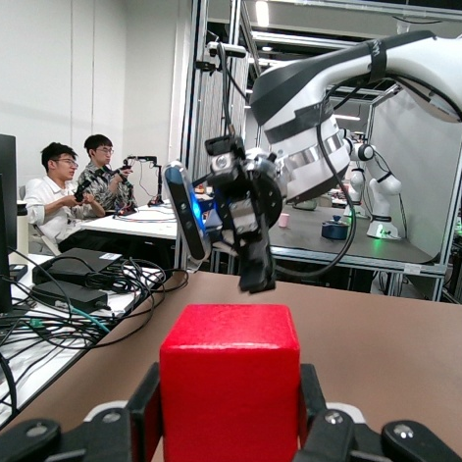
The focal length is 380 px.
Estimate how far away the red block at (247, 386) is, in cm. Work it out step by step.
True size ≈ 5.0 cm
Edge pixels: (160, 386), (298, 386)
Size in the image = 298 − 160 = 138 px
Depth = focal length × true size / size in the image = 380 × 5.0 / 138 = 13.8 cm
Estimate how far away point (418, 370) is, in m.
0.845
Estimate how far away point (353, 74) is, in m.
0.449
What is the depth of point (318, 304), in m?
1.203
